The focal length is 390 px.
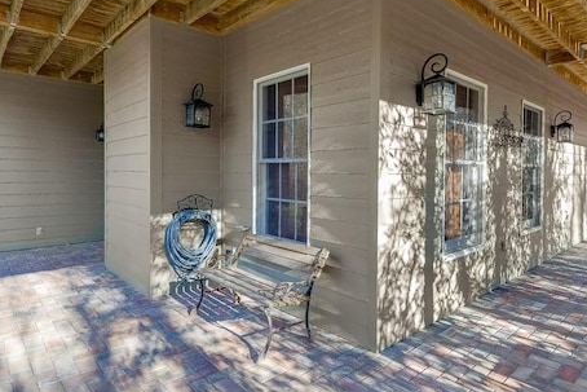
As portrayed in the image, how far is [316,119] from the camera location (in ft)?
10.8

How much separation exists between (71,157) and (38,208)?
1.00 meters

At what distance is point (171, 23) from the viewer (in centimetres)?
424

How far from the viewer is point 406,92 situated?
2977mm

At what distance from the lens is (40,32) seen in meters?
4.77

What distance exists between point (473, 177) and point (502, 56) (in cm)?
154

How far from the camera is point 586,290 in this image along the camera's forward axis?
414 centimetres

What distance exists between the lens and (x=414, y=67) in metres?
3.03

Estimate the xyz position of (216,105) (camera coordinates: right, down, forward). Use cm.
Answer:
(-86, -105, 457)

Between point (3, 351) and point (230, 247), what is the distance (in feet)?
6.52

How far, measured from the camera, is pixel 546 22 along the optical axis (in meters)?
3.86

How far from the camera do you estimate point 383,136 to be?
2.81 meters

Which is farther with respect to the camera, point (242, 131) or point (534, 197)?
point (534, 197)

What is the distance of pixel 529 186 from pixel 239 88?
4.16 metres

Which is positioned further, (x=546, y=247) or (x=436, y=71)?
(x=546, y=247)

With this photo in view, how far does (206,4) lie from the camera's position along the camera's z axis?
3.85m

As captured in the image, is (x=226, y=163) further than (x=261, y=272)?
Yes

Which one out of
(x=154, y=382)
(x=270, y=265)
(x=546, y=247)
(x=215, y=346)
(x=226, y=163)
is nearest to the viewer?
(x=154, y=382)

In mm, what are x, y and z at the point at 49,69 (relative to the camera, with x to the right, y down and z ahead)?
(-4050, -2153, 6998)

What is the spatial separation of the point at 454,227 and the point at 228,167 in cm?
255

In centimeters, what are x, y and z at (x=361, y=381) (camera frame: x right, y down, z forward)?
(44, 118, 252)

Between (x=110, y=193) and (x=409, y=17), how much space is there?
4.36 metres

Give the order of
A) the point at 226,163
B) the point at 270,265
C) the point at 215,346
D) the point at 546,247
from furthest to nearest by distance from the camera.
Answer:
the point at 546,247, the point at 226,163, the point at 270,265, the point at 215,346
